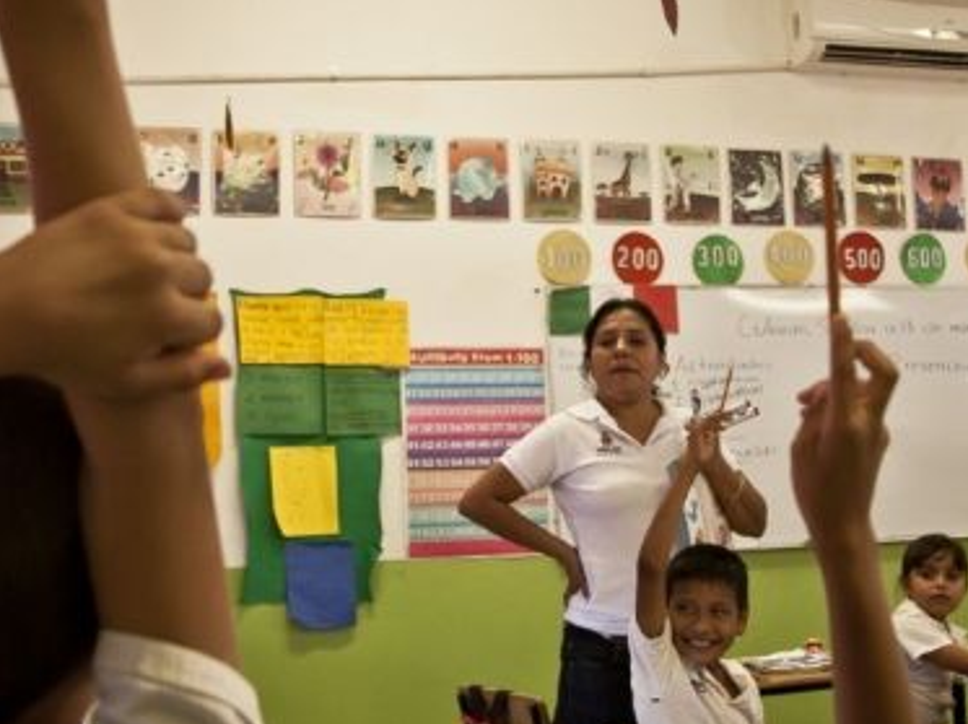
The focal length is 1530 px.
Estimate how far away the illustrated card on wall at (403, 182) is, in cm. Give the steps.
Endpoints: (403, 134), (403, 221)
Actual size ≈ 28.0 cm
Size in pixels = 221 - 134 = 87 px
Depth = focal length · actual size / size in pixels = 1530 · 28.0 / 87 = 492.4 cm
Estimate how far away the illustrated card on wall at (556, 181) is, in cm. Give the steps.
Endpoints: (551, 141), (551, 223)
Actual size ≈ 27.4 cm
Size in pixels = 223 - 141 = 82 px
Depth = focal length · actual size / size in pixels = 1530 · 27.4 / 82 = 511.2 cm
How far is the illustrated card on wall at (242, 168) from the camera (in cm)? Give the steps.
Endpoints: (246, 129), (246, 217)
Actual size ≈ 27.8 cm
Size in pixels = 217 - 129 = 88 px
Depth = focal length · actual size / size in pixels = 1530 · 27.8 / 88 = 483.3 cm
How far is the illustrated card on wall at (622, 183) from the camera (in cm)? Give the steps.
Endpoints: (622, 143), (622, 224)
Actual size ≈ 27.4 cm
Size in pixels = 224 - 143 = 81 px
Depth = focal length · actual size / size in pixels = 1530 · 27.4 / 81 = 517.6 cm
